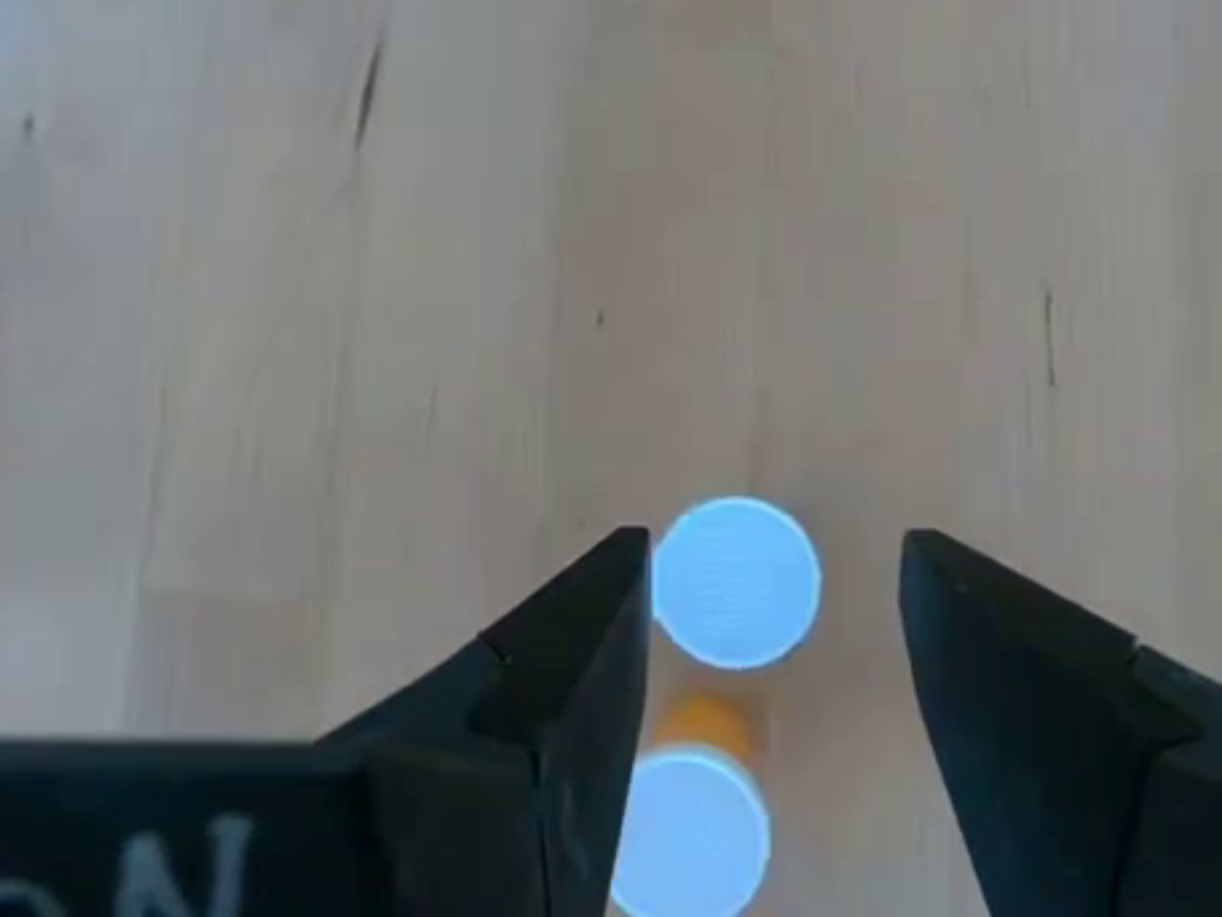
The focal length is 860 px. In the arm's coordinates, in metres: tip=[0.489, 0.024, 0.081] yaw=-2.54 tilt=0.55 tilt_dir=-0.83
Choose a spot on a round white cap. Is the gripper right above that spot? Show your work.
Round white cap: at (738, 583)
Going straight down, the gripper lands at: (773, 579)
Gap right in the picture ≈ -0.005 m
Gap up in the picture ≈ 0.000 m
Picture right, in the arm's axes = (cos(yaw), sin(yaw)) = (cos(-2.54), sin(-2.54)) = (-0.824, -0.566)
Picture up, in the arm's axes = (-sin(yaw), cos(yaw)) = (0.566, -0.824)
Move = gap right × picture right + gap up × picture up = -0.005 × (-0.824, -0.566) + 0.000 × (0.566, -0.824) = (0.004, 0.003) m
New position = tip + move = (0.489, 0.024) + (0.004, 0.003) = (0.493, 0.027) m
Length of the move = √(0.004² + 0.003²) = 0.005 m
Lined up (within 0.02 m)? 0.005 < 0.02, so yes
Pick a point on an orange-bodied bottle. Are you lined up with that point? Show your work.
Orange-bodied bottle: at (698, 813)
Going straight down, the gripper lands at: (773, 579)
Gap right in the picture ≈ -0.011 m
Gap up in the picture ≈ -0.034 m
Picture right, in the arm's axes = (cos(yaw), sin(yaw)) = (cos(-2.54), sin(-2.54)) = (-0.824, -0.566)
Picture up, in the arm's axes = (-sin(yaw), cos(yaw)) = (0.566, -0.824)
Move = gap right × picture right + gap up × picture up = -0.011 × (-0.824, -0.566) + (-0.034) × (0.566, -0.824) = (-0.010, 0.034) m
New position = tip + move = (0.489, 0.024) + (-0.010, 0.034) = (0.479, 0.058) m
Length of the move = √((-0.010)² + 0.034²) = 0.035 m
Lined up (within 0.02 m)? 0.035 ≥ 0.02, so no
